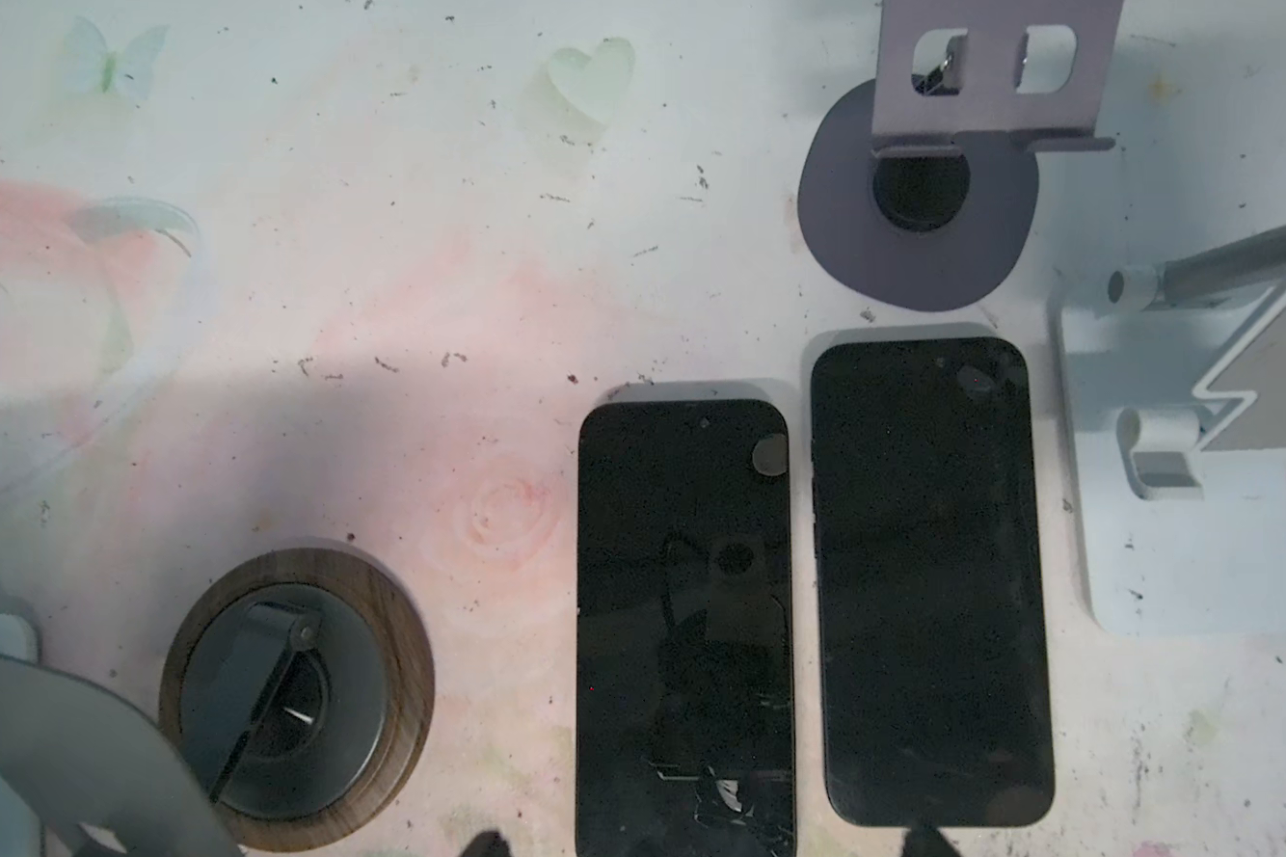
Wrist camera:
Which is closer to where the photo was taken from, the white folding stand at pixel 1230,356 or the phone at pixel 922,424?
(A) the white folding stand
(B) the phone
(A)

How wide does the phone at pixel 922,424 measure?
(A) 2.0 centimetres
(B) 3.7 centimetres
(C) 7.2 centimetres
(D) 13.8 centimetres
(C)

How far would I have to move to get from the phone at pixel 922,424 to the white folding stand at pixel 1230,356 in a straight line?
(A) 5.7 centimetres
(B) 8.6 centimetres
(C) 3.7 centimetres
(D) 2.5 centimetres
(B)

